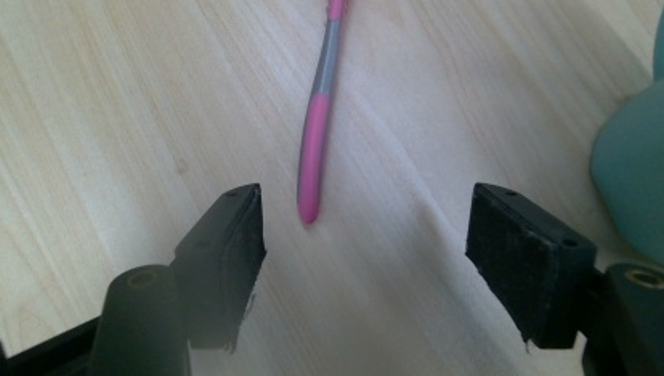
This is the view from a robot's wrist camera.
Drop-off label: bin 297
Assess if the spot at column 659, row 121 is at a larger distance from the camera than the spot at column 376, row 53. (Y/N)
N
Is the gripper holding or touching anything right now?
No, its fingers are open and not holding anything.
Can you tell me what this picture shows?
A pink and grey handle, which looks like a toothbrush's, lies on a pale wood-grain surface between two open black gripper fingers, with a rounded teal object at the right edge.
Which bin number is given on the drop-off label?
Bin 297
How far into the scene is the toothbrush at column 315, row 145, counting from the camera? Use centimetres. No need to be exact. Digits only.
13
